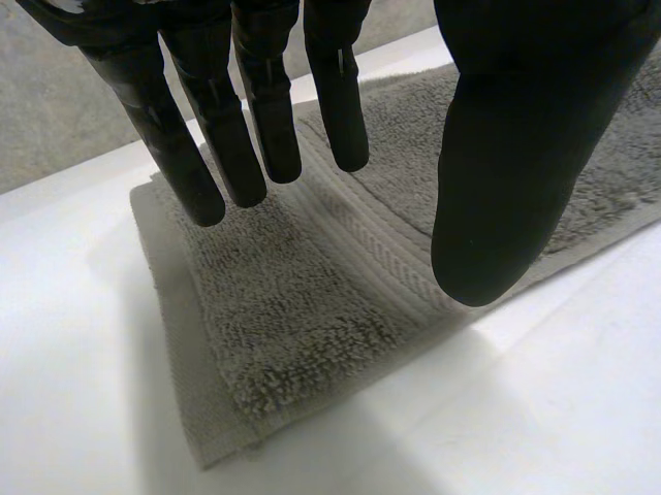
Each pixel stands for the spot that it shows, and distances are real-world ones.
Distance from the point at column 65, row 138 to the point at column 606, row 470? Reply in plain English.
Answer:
I'd say 59.0 centimetres.
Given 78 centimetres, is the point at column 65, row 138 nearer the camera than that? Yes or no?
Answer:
yes
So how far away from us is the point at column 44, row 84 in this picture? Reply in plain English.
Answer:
46.1 centimetres from the camera.
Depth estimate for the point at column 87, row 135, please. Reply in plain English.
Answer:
About 50.0 centimetres from the camera.
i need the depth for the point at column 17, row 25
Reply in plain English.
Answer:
43.3 centimetres or so.
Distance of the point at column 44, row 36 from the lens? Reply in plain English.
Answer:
Roughly 44.7 centimetres.
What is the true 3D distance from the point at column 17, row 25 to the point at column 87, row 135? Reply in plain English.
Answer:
About 12.4 centimetres apart.
